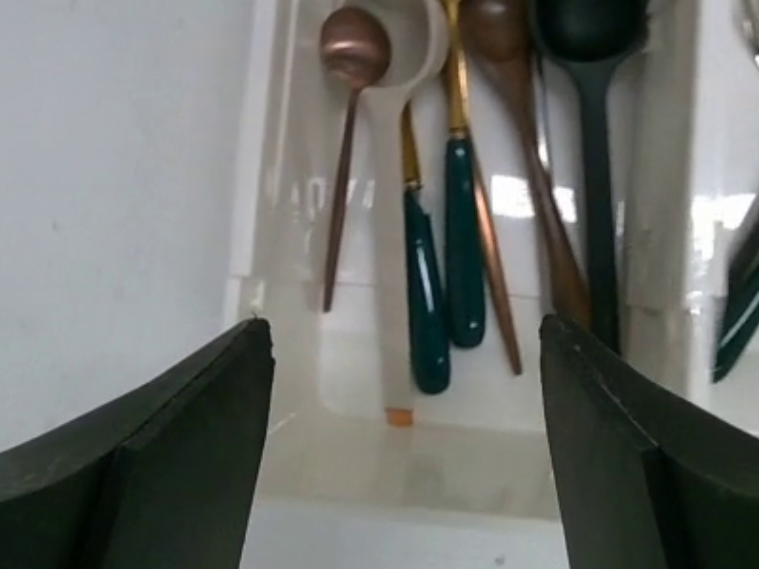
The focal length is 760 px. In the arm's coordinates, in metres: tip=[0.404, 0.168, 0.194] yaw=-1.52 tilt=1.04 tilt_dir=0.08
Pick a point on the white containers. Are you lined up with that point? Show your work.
White containers: pixel (263, 155)
Going straight down, the gripper lands at: (440, 345)
Error right in the picture ~ -0.050 m
Error up in the picture ~ 0.057 m
Picture right, in the arm's axes = (cos(yaw), sin(yaw)) = (cos(-1.52), sin(-1.52)) = (0.051, -0.999)
Picture up, in the arm's axes = (-sin(yaw), cos(yaw)) = (0.999, 0.051)
Move = error right * picture right + error up * picture up = -0.050 * (0.051, -0.999) + 0.057 * (0.999, 0.051) = (0.054, 0.053) m
Target = tip + move = (0.404, 0.168) + (0.054, 0.053) = (0.458, 0.221) m
Length of the move = sqrt(0.054**2 + 0.053**2) = 0.076 m
Lined up (within 0.02 m)? 0.076 >= 0.02, so no
